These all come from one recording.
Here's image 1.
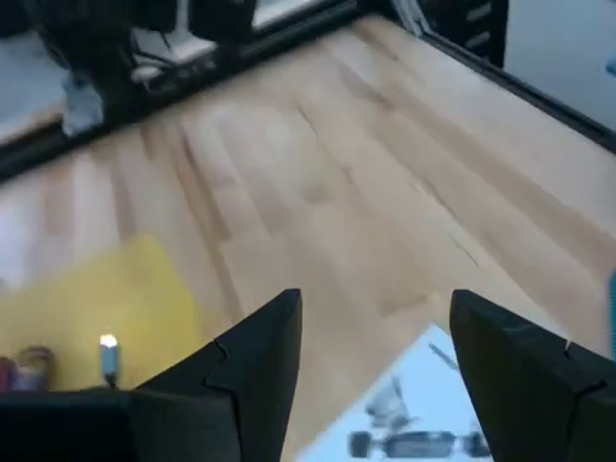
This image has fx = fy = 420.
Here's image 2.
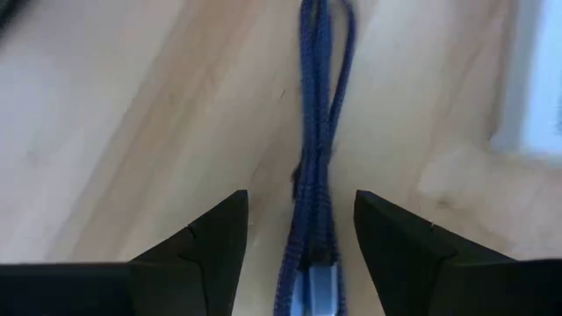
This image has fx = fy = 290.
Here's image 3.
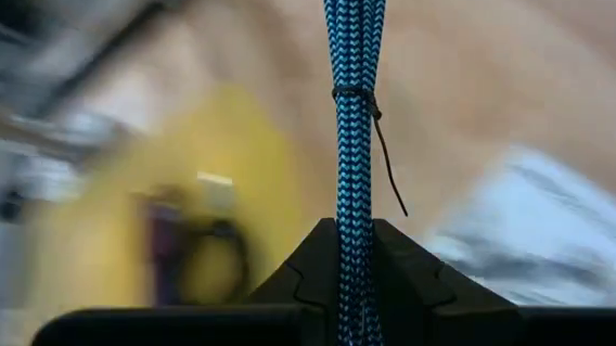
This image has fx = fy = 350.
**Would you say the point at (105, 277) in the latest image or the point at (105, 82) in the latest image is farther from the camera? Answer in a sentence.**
The point at (105, 82) in the latest image is deeper.

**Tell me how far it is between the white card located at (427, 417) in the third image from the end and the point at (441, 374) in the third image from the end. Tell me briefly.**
Just about 29 millimetres.

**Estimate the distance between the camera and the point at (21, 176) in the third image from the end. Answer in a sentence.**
I'd say 593 millimetres.

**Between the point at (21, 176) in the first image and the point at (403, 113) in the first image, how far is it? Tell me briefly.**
approx 517 millimetres

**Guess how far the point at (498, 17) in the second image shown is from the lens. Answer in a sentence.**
Its depth is about 121 millimetres.

